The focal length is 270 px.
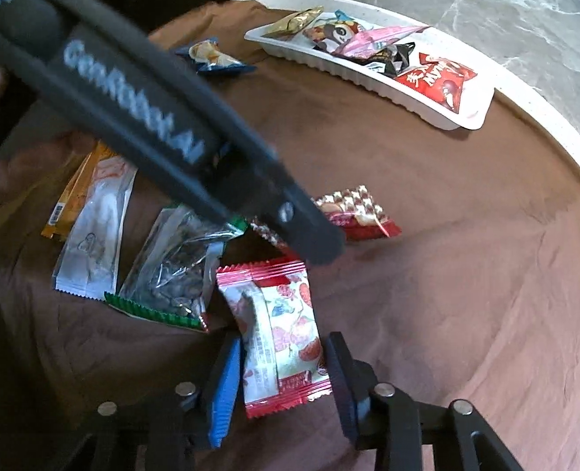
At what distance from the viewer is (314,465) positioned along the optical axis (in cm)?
10.3

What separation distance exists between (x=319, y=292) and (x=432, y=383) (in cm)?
8.6

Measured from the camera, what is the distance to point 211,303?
5.36 inches

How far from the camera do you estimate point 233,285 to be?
114mm

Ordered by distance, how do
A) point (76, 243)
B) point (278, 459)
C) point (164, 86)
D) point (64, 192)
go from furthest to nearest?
point (64, 192) → point (76, 243) → point (278, 459) → point (164, 86)

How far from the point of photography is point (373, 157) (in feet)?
0.640

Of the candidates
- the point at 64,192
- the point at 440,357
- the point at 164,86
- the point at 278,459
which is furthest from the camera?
the point at 64,192

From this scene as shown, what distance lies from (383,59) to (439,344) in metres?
0.257

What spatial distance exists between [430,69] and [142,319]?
0.332 m

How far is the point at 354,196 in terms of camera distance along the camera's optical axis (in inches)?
6.08

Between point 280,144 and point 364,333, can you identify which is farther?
point 280,144

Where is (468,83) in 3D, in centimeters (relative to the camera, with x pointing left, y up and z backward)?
(-19.9, 17.7, -21.3)

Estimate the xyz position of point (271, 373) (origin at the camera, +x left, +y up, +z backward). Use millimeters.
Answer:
(8, -59, -104)

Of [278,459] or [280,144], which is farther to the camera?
[280,144]

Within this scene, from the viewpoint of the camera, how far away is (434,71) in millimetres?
206

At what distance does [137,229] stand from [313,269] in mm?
119

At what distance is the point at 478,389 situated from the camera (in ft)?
0.378

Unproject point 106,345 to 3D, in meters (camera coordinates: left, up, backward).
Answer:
(0.116, -0.066, -0.127)

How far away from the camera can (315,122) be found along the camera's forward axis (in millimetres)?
215

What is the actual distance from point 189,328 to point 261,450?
3.07 inches

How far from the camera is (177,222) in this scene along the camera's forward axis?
149mm

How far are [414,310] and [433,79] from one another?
228mm
